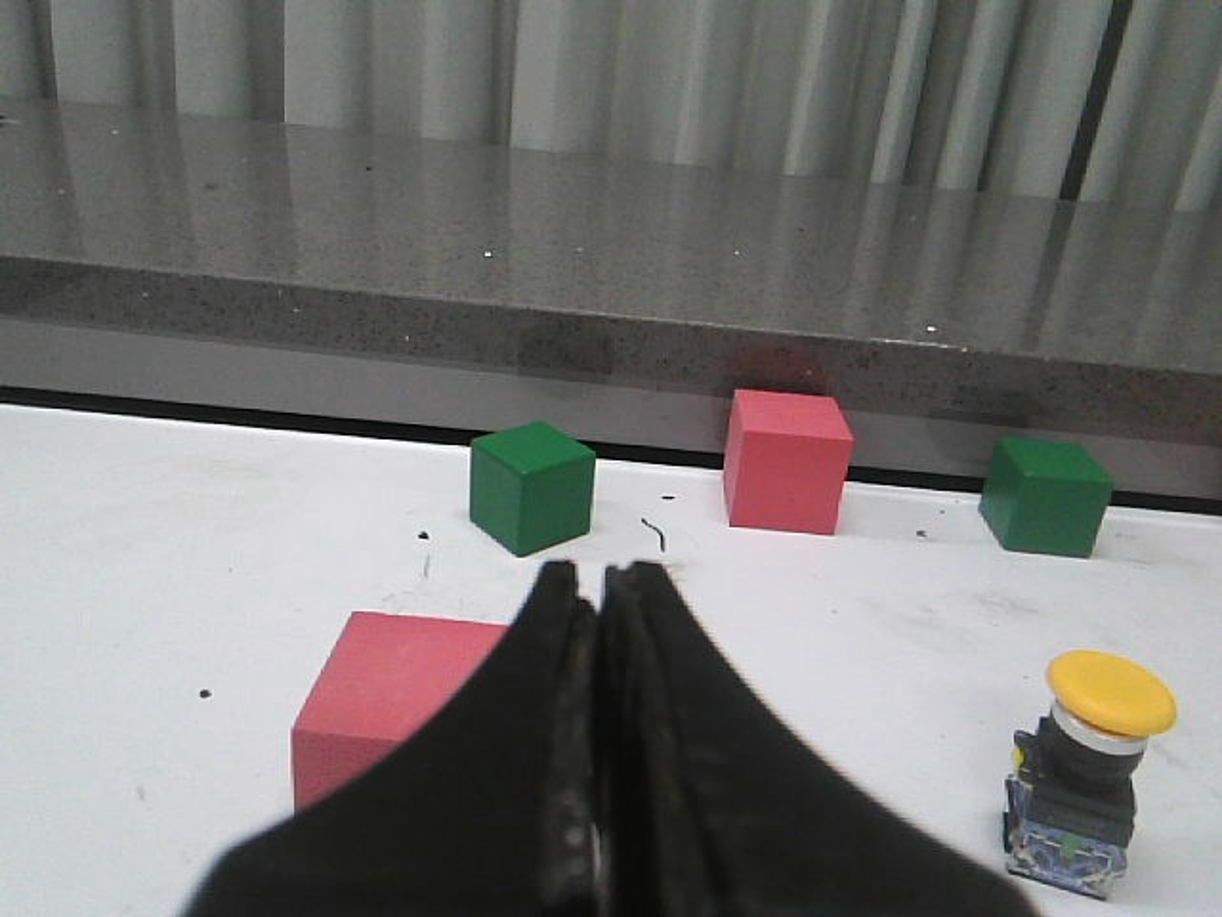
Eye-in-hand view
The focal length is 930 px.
If a robot told to pick up whichever of the green cube @ column 531, row 472 or the pink cube @ column 791, row 440 is on the right grabbed the wrong one, which did it grab? the green cube
A robot computes the horizontal offset from the green cube @ column 531, row 472 to the pink cube @ column 791, row 440 in image pixels, with x increasing rightward. Is that offset positive or negative? positive
